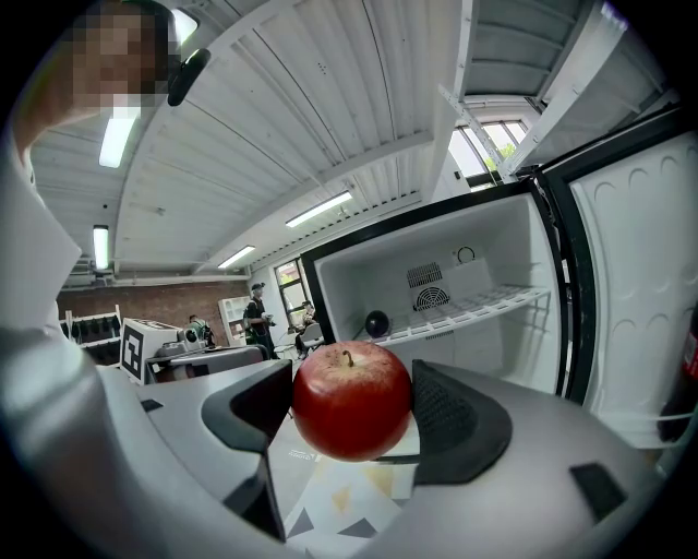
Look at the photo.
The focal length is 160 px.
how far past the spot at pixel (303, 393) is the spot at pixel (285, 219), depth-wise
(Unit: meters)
2.96
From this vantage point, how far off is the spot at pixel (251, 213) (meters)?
2.50
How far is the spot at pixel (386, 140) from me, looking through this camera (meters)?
1.80
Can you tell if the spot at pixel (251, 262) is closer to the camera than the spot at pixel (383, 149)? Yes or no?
no
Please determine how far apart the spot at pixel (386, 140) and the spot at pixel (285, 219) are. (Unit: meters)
2.27
